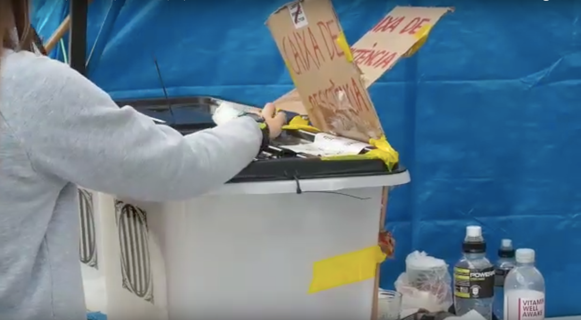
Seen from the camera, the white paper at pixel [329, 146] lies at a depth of 2.5 metres.
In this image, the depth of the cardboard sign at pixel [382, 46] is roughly 2.6 metres.
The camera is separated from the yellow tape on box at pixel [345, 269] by 2.4 metres.
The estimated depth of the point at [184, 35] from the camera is 3.2 metres.
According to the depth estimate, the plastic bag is 3.1 metres from the camera.
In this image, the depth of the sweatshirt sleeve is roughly 2.1 metres.
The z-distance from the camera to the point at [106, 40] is 3.1 metres.
